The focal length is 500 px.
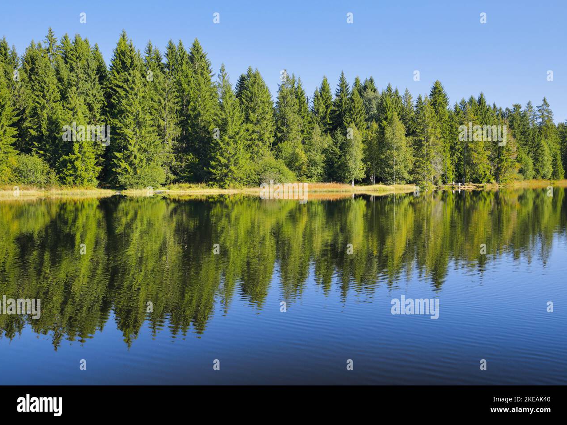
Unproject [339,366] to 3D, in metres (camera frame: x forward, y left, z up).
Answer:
(12.28, -1.38, -3.80)

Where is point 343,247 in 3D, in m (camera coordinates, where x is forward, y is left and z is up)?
(29.80, -3.61, -2.11)

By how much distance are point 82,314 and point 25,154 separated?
71.5 meters

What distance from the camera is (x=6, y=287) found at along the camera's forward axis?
20.0m

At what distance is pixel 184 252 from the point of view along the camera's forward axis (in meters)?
27.9

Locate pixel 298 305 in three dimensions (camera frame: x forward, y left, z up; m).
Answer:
(17.77, -0.54, -3.32)

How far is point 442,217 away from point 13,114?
220ft

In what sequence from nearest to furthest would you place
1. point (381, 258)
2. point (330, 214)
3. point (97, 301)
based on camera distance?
point (97, 301), point (381, 258), point (330, 214)

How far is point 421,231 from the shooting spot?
3665cm

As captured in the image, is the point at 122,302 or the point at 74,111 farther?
the point at 74,111

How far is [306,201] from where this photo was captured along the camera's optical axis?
230ft

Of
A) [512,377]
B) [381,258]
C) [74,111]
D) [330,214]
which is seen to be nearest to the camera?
[512,377]

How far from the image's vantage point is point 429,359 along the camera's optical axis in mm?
12646

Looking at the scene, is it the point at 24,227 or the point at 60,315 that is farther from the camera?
the point at 24,227

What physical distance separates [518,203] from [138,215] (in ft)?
155

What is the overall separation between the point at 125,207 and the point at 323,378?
4739 centimetres

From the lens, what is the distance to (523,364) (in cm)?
1232

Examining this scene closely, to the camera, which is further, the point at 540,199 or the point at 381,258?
the point at 540,199

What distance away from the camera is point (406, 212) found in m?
50.8

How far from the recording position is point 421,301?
18060 mm

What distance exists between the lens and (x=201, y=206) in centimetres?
5794

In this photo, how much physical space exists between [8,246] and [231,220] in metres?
18.1

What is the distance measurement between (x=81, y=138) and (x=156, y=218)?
41.1 m
